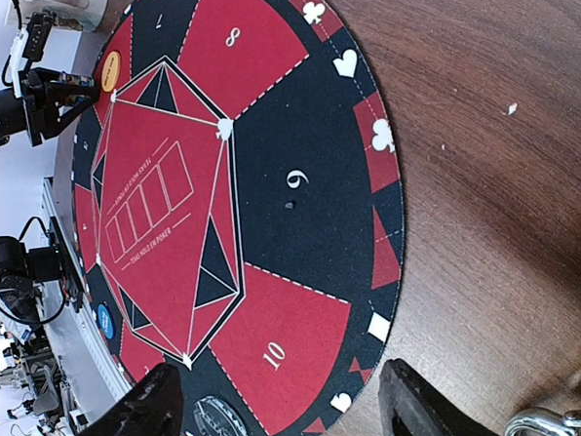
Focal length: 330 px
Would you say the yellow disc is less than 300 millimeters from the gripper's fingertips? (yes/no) No
